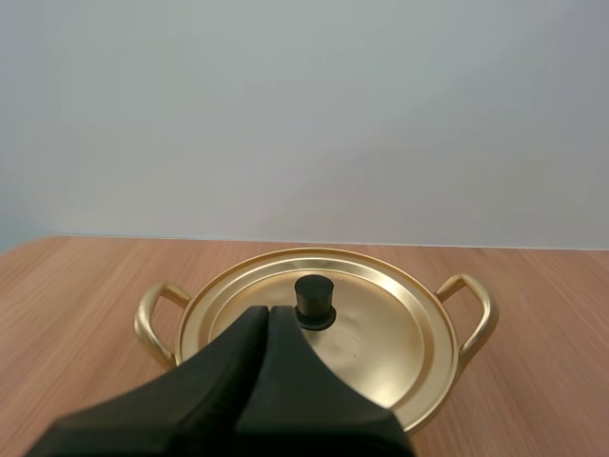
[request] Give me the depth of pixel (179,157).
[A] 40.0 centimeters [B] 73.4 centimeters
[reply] A
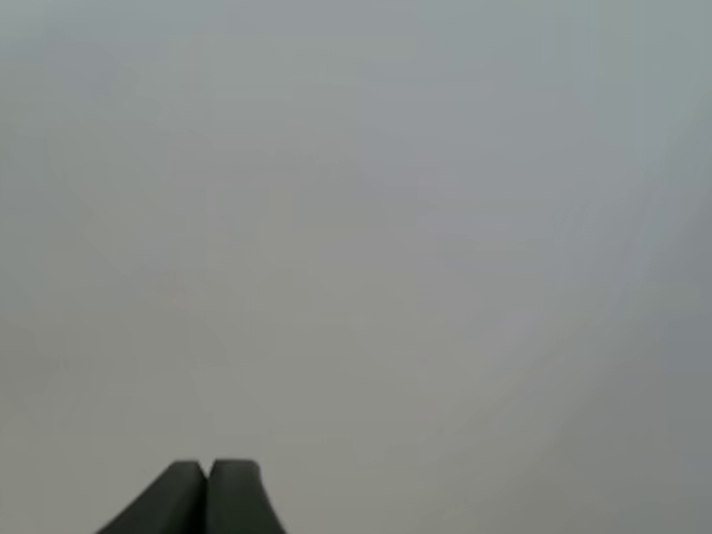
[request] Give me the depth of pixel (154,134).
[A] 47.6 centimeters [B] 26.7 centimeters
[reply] B
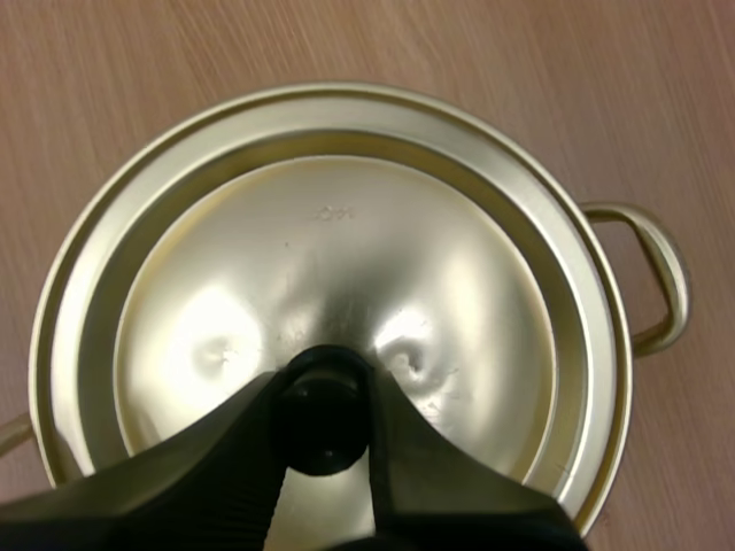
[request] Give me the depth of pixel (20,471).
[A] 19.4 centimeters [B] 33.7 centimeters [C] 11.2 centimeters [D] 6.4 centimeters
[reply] A
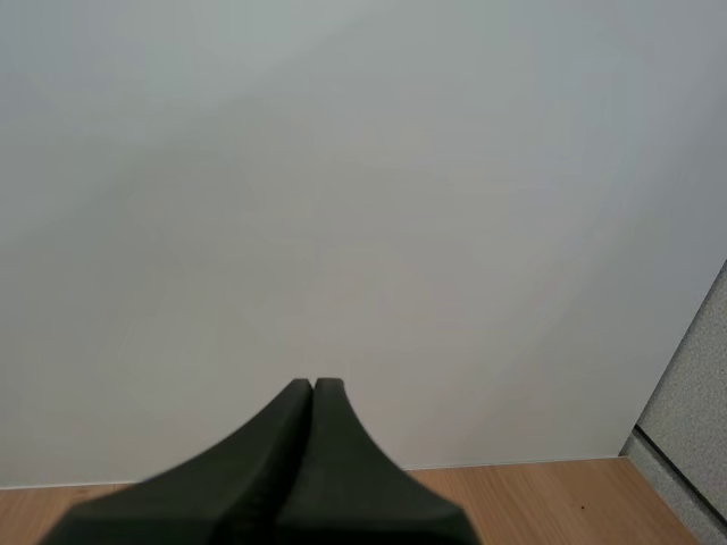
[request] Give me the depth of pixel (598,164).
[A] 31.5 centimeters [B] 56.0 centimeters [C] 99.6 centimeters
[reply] A
